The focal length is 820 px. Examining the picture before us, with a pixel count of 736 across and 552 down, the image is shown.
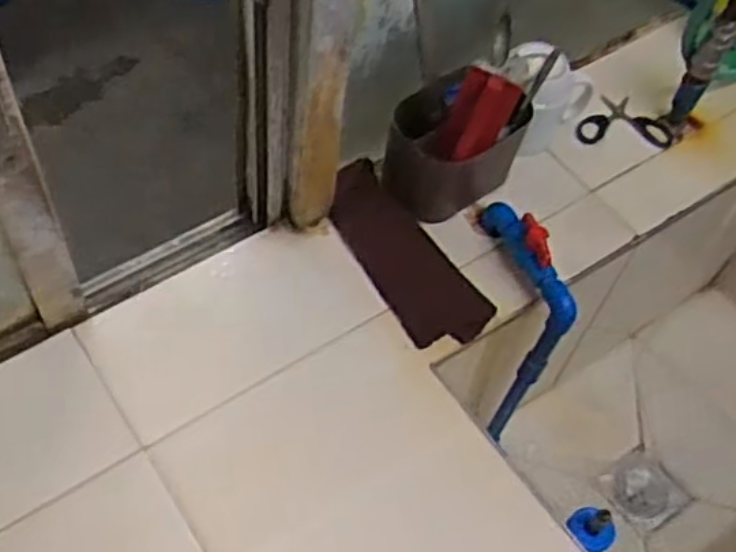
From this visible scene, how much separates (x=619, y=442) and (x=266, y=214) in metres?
0.69

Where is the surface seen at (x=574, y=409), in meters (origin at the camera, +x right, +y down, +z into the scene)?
(0.311, 0.204, 1.274)

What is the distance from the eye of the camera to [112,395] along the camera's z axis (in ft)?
2.59

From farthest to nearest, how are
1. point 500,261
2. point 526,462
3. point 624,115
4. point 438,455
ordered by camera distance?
point 526,462, point 624,115, point 500,261, point 438,455

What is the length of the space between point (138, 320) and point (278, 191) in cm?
20.9

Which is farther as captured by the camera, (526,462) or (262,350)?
(526,462)

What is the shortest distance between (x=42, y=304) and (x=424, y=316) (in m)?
0.41

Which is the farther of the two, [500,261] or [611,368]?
[611,368]

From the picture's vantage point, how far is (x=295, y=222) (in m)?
0.92

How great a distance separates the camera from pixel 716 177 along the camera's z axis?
1.16 m

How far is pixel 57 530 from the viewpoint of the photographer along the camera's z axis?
72.6 cm

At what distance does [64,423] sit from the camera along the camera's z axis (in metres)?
0.76

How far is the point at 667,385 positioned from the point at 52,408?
96.1cm

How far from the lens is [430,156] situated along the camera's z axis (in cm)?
91.2

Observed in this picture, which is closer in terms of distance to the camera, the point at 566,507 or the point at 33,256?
the point at 33,256

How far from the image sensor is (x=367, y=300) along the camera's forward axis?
0.90 metres

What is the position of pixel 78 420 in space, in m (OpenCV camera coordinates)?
(-0.281, 0.140, 0.765)

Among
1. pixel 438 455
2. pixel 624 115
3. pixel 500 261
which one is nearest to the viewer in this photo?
pixel 438 455

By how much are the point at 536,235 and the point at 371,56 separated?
261 millimetres

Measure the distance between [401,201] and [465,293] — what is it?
0.435 feet

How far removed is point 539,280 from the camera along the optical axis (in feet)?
2.97

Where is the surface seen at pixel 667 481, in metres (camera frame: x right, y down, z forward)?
(0.441, 0.307, 1.256)

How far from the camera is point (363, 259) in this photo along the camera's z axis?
950mm
